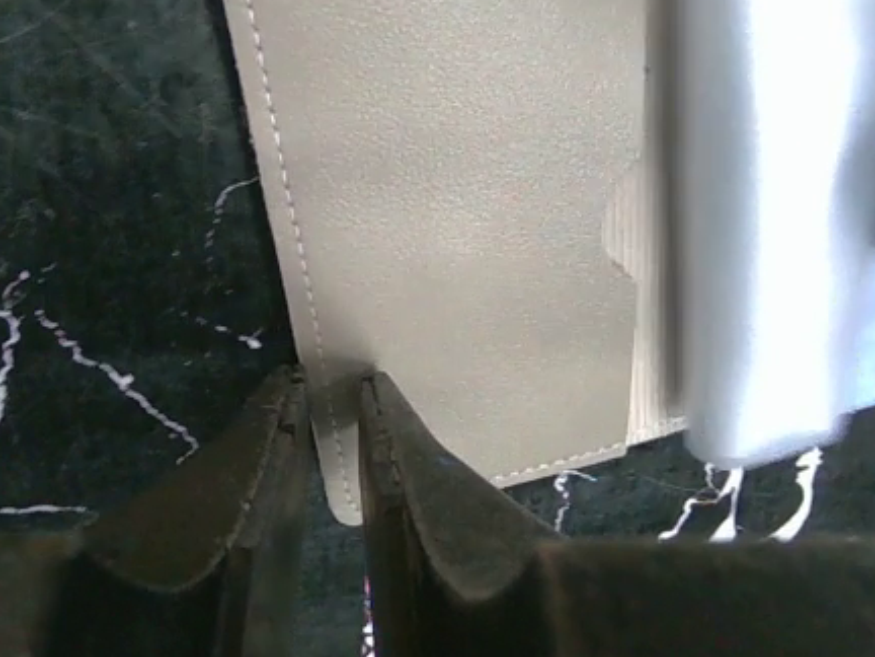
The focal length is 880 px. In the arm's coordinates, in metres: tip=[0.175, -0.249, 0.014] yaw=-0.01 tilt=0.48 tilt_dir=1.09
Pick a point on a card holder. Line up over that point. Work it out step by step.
Card holder: pixel (454, 177)
Spot straight below the gripper: (326, 383)
Gap right in the image: about 0.021 m
Gap up in the image: about 0.036 m
Image right, in the arm's axes = (cos(yaw), sin(yaw)) = (cos(-0.01), sin(-0.01)) = (1.000, -0.010)
Image up, in the arm's axes = (-sin(yaw), cos(yaw)) = (0.010, 1.000)
Move = gap right * image right + gap up * image up = 0.021 * (1.000, -0.010) + 0.036 * (0.010, 1.000) = (0.021, 0.036) m
Target = tip + move = (0.175, -0.249) + (0.021, 0.036) = (0.196, -0.213) m
Length of the move = sqrt(0.021^2 + 0.036^2) = 0.042 m
Lined up before moving (within 0.02 m)? 0.042 >= 0.02, so no
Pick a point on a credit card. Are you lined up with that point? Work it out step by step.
Credit card: pixel (784, 175)
Spot straight below the gripper: (326, 383)
Gap right in the image: about 0.068 m
Gap up in the image: about 0.039 m
Image right, in the arm's axes = (cos(yaw), sin(yaw)) = (cos(-0.01), sin(-0.01)) = (1.000, -0.010)
Image up, in the arm's axes = (-sin(yaw), cos(yaw)) = (0.010, 1.000)
Move = gap right * image right + gap up * image up = 0.068 * (1.000, -0.010) + 0.039 * (0.010, 1.000) = (0.068, 0.038) m
Target = tip + move = (0.175, -0.249) + (0.068, 0.038) = (0.243, -0.211) m
Length of the move = sqrt(0.068^2 + 0.038^2) = 0.078 m
Lined up (within 0.02 m)? 0.078 >= 0.02, so no
